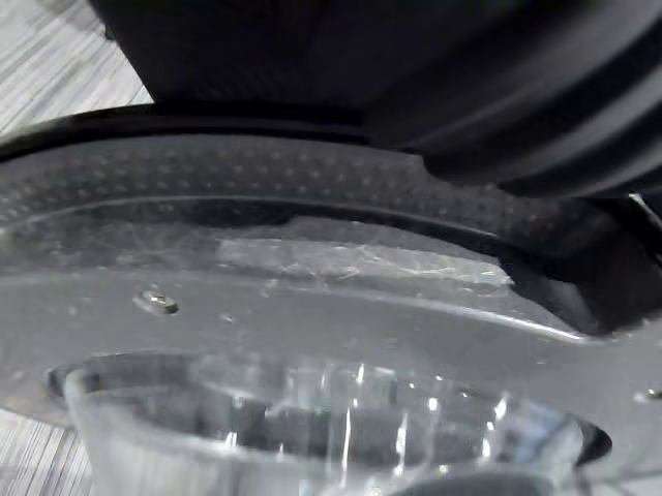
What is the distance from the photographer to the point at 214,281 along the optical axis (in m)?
0.104

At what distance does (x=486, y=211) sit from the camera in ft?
0.245

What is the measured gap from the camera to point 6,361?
4.21 inches

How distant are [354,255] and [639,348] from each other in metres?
0.085

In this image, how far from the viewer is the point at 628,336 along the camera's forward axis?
8.1 cm

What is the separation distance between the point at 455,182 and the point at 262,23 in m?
0.043

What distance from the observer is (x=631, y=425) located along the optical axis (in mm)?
124

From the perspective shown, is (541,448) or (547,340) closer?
(547,340)

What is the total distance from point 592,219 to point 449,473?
0.174 meters

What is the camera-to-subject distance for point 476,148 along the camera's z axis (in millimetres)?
55

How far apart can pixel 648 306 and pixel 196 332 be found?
0.122 m

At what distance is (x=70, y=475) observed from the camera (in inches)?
16.40

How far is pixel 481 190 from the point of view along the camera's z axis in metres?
0.070

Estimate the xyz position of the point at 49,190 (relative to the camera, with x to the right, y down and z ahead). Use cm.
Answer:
(-7.0, -1.6, 7.5)

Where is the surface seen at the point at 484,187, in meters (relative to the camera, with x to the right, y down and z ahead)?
(0.032, -0.016, 0.069)

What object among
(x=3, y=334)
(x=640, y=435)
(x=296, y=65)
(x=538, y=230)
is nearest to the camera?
(x=296, y=65)

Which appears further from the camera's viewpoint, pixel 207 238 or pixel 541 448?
pixel 541 448

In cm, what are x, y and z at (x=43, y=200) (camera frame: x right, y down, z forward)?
(-7.3, -1.4, 7.7)

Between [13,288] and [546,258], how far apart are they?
0.470 feet

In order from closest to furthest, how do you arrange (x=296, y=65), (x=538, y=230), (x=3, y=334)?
(x=296, y=65)
(x=538, y=230)
(x=3, y=334)

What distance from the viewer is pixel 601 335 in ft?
0.265

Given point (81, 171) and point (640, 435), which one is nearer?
point (81, 171)
